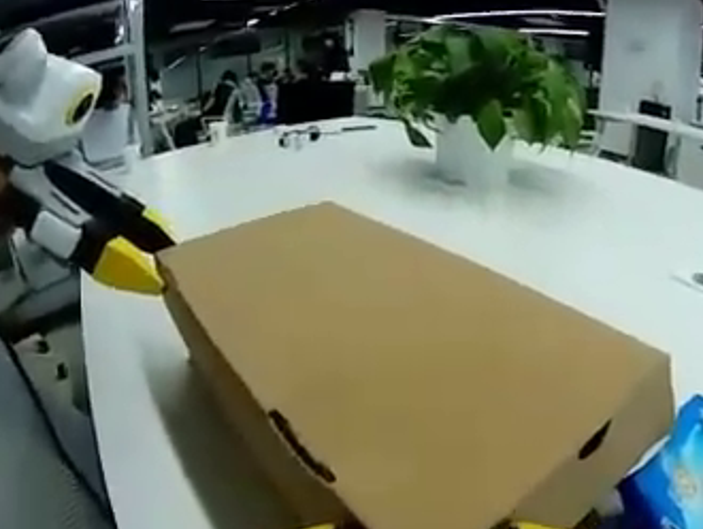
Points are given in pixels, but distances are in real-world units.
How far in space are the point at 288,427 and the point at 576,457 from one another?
0.090 metres

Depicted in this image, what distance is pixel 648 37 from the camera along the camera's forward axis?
13.243 ft

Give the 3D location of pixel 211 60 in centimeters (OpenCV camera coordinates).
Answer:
(-210.1, -299.2, 588.6)

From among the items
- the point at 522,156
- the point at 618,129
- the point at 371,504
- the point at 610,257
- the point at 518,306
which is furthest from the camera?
the point at 618,129

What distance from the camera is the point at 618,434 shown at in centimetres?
12.8

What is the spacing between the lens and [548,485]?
0.349ft

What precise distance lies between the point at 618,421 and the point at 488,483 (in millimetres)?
58

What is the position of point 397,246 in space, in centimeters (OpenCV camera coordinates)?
(2.4, -1.0, 24.2)

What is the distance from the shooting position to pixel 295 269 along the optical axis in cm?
23.2

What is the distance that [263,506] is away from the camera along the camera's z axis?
21.5 centimetres

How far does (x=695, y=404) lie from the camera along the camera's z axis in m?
0.194

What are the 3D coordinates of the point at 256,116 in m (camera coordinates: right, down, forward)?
(-1.262, -1.931, 5.550)

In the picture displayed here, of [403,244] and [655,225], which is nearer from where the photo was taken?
[403,244]

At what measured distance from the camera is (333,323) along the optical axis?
18.3 centimetres

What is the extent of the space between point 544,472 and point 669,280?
17.00 inches

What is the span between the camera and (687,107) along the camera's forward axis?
407.0cm

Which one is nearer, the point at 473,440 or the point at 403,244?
the point at 473,440

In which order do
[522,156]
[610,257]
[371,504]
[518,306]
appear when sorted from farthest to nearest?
[522,156]
[610,257]
[518,306]
[371,504]

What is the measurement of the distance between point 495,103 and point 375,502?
0.635 metres

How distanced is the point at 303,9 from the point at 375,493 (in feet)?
22.973

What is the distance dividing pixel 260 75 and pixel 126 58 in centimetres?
438.2

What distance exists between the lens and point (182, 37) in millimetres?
5691

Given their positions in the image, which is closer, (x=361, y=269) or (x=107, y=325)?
(x=361, y=269)
